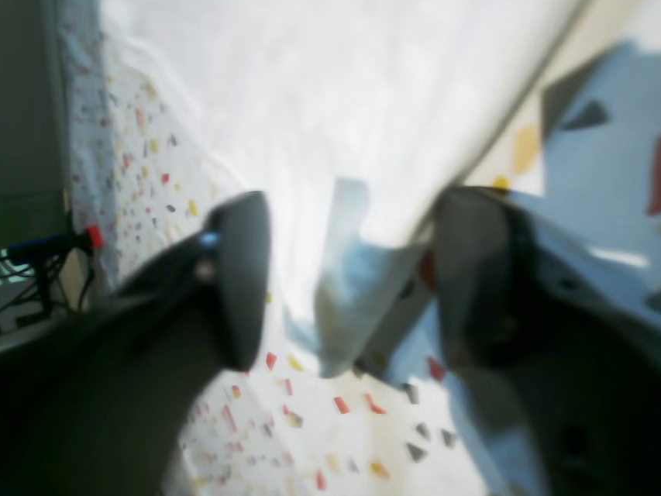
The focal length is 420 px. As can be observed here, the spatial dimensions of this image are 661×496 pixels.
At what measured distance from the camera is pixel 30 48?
1.677ft

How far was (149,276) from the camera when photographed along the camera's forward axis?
3.19 inches

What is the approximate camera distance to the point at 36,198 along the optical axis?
598mm

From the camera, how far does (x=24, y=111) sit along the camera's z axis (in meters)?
0.541

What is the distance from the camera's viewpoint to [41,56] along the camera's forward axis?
520 millimetres

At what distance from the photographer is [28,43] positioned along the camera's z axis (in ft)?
1.662

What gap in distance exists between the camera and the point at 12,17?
48.7cm

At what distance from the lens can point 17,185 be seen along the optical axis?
57.8cm
